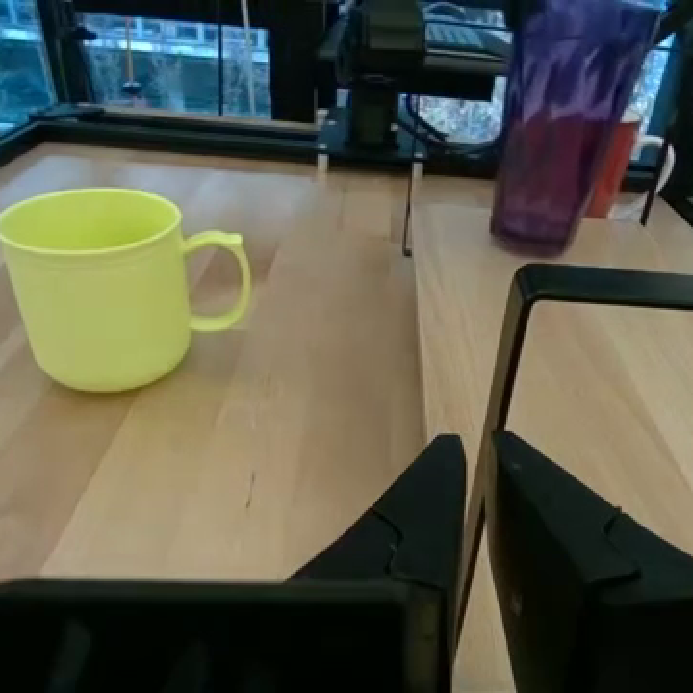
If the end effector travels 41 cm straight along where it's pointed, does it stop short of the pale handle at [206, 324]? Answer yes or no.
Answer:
No
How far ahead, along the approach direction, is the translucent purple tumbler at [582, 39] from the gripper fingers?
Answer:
34.1 cm more.
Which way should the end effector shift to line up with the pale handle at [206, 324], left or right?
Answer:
Going by the photo, left.
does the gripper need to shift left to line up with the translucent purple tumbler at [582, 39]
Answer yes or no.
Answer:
No
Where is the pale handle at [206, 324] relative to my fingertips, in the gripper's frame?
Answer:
Shift 14.4 cm left, 6.2 cm down and 27.6 cm forward.
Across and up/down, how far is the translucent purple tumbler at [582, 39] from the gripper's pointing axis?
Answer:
Move 9.2 cm right and 10.8 cm up.
